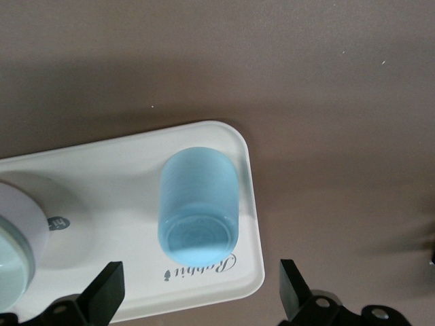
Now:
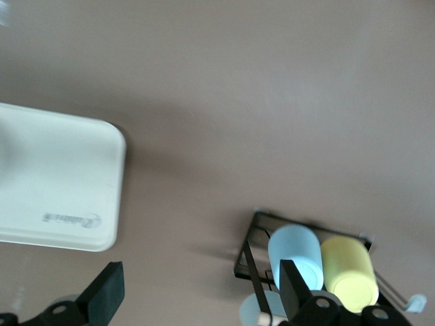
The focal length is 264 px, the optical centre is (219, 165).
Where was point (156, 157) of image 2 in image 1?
[296, 148]
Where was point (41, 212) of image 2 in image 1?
[158, 272]
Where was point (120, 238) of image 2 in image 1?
[269, 266]
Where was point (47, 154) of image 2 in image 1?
[137, 200]
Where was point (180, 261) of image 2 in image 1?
[354, 271]
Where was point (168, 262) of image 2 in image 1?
[338, 277]
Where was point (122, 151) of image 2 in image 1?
[243, 157]
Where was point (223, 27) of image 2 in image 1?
out of view
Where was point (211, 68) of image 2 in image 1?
out of view
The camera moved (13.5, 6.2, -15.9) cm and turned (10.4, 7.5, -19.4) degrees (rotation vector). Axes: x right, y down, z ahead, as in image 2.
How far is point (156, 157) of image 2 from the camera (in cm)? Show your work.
Same point in image 1: (296, 148)
Lens distortion: small
Corrected for the turn = (296, 148) rotated by (-10.4, -7.5, 19.4) degrees = (254, 216)
Disparity in x = 254 - 156 = 98 px
Pixels from centre = 254 - 219 = 35 px
Depth = (focal length · move right - pixels from centre · move ahead) / disparity = (264 · 13.5 - 35 · (-15.9)) / 98 = (3564 - (-556.5)) / 98 = 4120.5 / 98 = 42.0 cm
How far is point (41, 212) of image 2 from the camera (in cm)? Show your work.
Same point in image 1: (158, 272)
Lens distortion: small
Corrected for the turn = (158, 272) rotated by (-10.4, -7.5, 19.4) degrees = (67, 302)
Disparity in y = 302 - 212 = 90 px
Pixels from centre = 302 - 165 = 137 px
Depth = (focal length · move down - pixels from centre · move ahead) / disparity = (264 · 6.2 - 137 · (-15.9)) / 90 = (1636.8 - (-2178.3)) / 90 = 3815.1 / 90 = 42.4 cm
